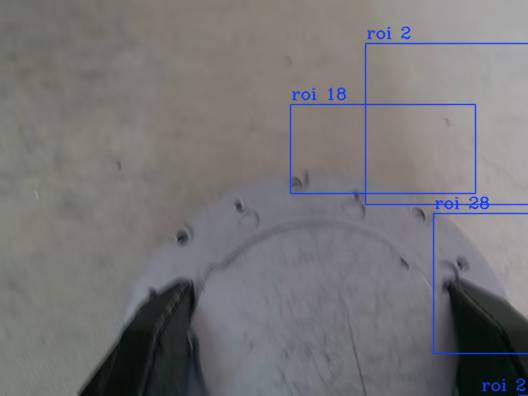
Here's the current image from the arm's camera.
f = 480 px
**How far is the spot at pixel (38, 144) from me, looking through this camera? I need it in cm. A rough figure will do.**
16 cm

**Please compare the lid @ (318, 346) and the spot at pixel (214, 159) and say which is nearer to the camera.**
The lid @ (318, 346)

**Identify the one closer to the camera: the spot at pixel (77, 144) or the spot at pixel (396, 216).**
The spot at pixel (396, 216)

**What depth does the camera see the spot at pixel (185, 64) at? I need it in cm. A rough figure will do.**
18 cm

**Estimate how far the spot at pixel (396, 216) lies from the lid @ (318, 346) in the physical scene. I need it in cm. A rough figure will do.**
4 cm

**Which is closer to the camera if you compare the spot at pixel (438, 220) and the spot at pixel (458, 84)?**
The spot at pixel (438, 220)

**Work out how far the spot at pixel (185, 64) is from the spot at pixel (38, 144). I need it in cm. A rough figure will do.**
6 cm

